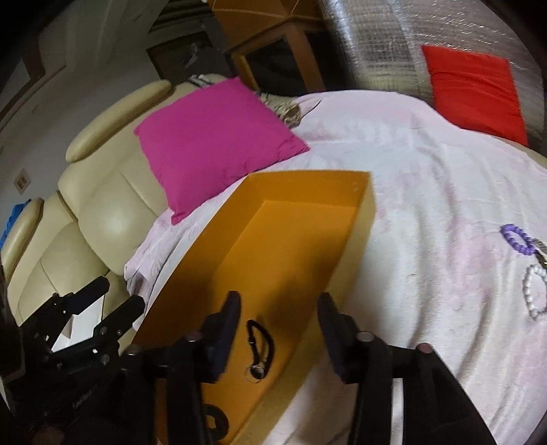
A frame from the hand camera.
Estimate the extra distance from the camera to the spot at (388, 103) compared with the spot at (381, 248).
Approx. 20.0 centimeters

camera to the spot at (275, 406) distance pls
Approx. 13.0 centimeters

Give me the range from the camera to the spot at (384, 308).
Approx. 18.0 centimeters

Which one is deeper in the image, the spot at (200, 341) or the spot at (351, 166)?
The spot at (351, 166)

